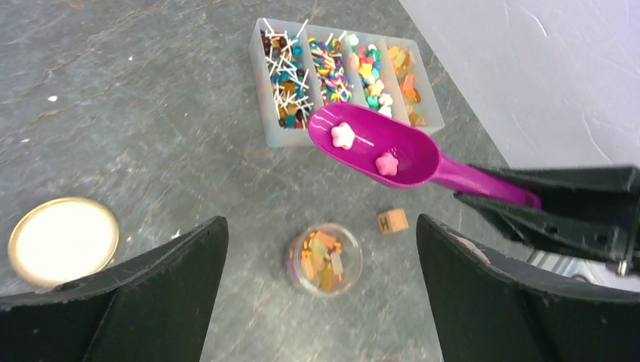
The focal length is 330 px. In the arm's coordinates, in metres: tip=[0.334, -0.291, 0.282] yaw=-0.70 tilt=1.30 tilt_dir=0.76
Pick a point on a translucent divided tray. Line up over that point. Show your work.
Translucent divided tray: pixel (283, 137)
Where the gripper would land: (232, 281)
Offset right in the image ≈ 0.041 m
Offset up in the image ≈ 0.178 m
Image right, in the arm's axes = (cos(yaw), sin(yaw)) = (cos(-0.70), sin(-0.70)) = (0.765, -0.644)
Image up, in the arm's axes = (-sin(yaw), cos(yaw)) = (0.644, 0.765)
Move = offset right × image right + offset up × image up = 0.041 × (0.765, -0.644) + 0.178 × (0.644, 0.765) = (0.146, 0.110) m
Goal = tip + move = (0.334, -0.291) + (0.146, 0.110) = (0.480, -0.181) m
Distance to move = √(0.146² + 0.110²) = 0.183 m
Lined up before the move (within 0.02 m)? 0.183 ≥ 0.02, so no
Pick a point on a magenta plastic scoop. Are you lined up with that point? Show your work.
Magenta plastic scoop: pixel (383, 136)
Where the gripper would land: (232, 281)
Offset right in the image ≈ 0.101 m
Offset up in the image ≈ 0.118 m
Image right, in the arm's axes = (cos(yaw), sin(yaw)) = (cos(-0.70), sin(-0.70)) = (0.765, -0.644)
Image up, in the arm's axes = (-sin(yaw), cos(yaw)) = (0.644, 0.765)
Move = offset right × image right + offset up × image up = 0.101 × (0.765, -0.644) + 0.118 × (0.644, 0.765) = (0.153, 0.025) m
Goal = tip + move = (0.334, -0.291) + (0.153, 0.025) = (0.487, -0.266) m
Distance to move = √(0.153² + 0.025²) = 0.155 m
Lined up (within 0.02 m)? 0.155 ≥ 0.02, so no
